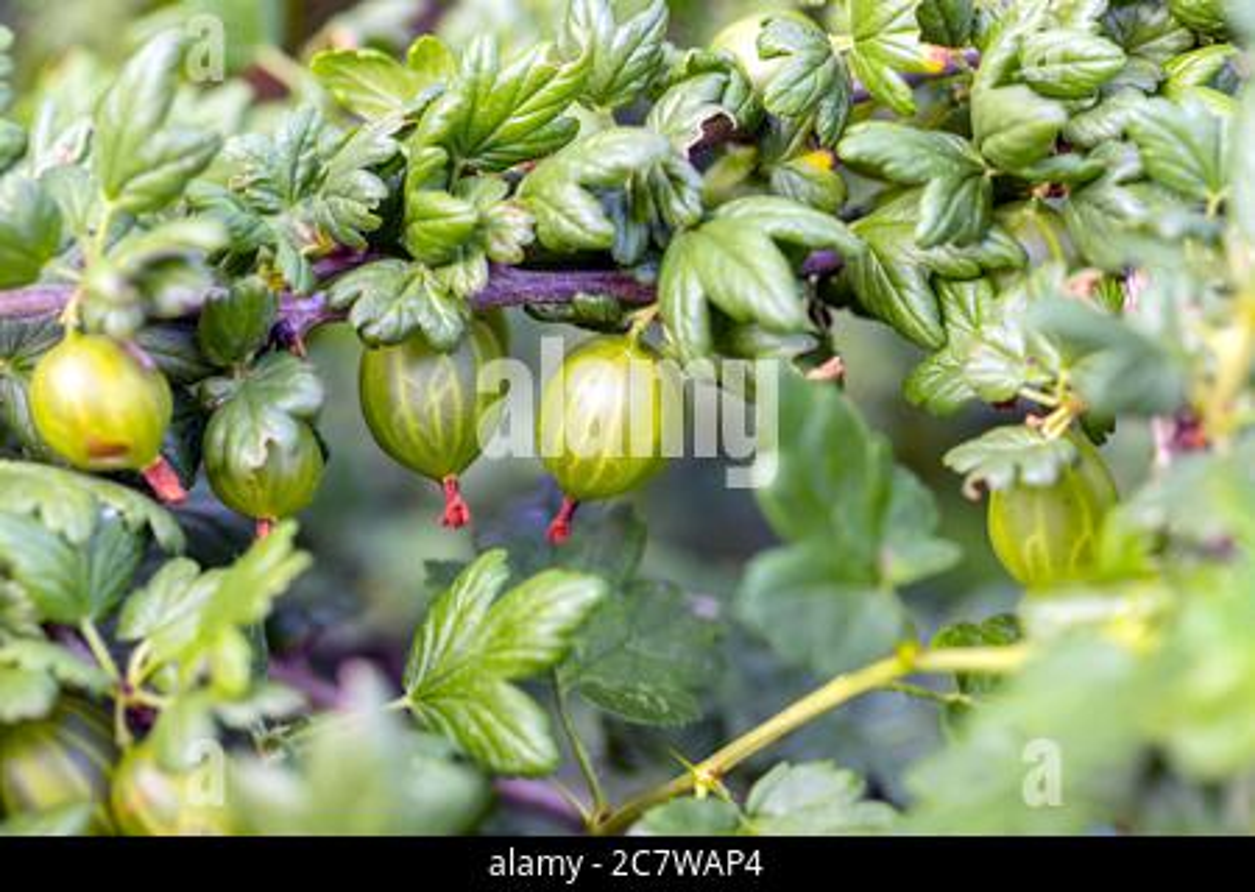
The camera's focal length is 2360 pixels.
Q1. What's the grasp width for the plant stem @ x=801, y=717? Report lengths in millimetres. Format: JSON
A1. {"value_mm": 3}

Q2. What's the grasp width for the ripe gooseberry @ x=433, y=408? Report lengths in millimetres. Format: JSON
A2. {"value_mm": 17}

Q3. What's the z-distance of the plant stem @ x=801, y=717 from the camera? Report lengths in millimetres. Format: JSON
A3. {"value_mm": 268}

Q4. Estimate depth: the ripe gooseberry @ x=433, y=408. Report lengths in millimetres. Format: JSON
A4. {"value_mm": 297}

